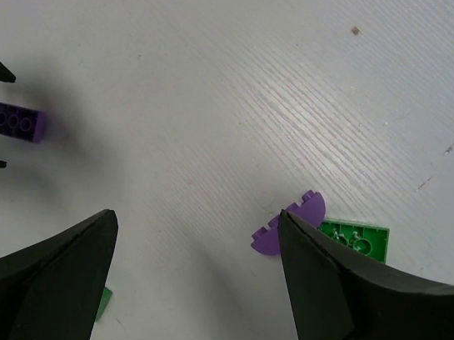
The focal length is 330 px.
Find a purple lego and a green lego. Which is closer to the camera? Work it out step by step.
Purple lego: pixel (9, 120), depth: about 32.3 cm
Green lego: pixel (366, 239), depth: about 22.9 cm
Depths: 22.9 < 32.3
Answer: green lego
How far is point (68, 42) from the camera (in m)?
0.328
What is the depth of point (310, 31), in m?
0.262
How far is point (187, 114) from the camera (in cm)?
29.1
